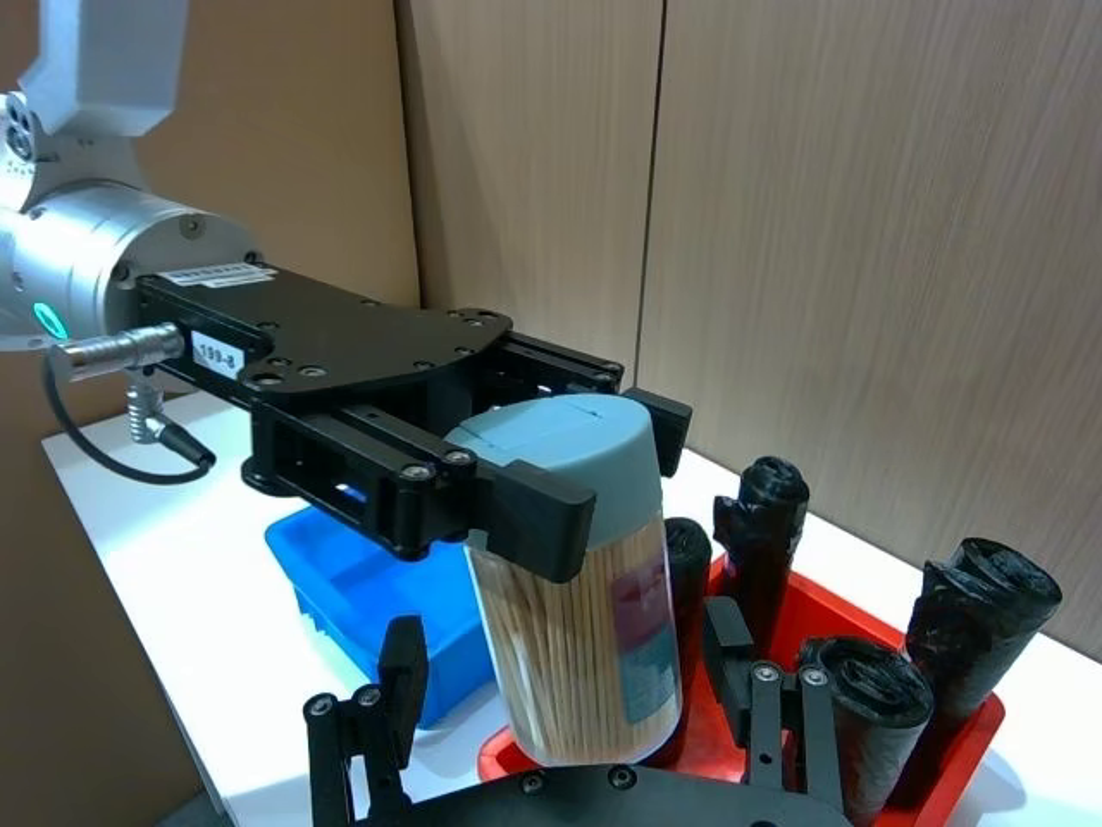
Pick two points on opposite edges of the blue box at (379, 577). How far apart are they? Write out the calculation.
Physical size ~ 18.1 cm
Opposite edges: (307, 508), (486, 680)
Apparent size = sqrt((486 - 307)**2 + (680 - 508)**2) = 248 px
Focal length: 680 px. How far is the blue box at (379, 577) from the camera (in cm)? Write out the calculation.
Distance = focal length * physical size / apparent size = 680 * 18.1 / 248 = 49.6 cm
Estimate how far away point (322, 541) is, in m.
0.513
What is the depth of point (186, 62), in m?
0.678
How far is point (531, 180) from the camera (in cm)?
74.4
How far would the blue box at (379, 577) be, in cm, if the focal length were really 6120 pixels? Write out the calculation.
Distance = focal length * physical size / apparent size = 6120 * 18.1 / 248 = 446.7 cm
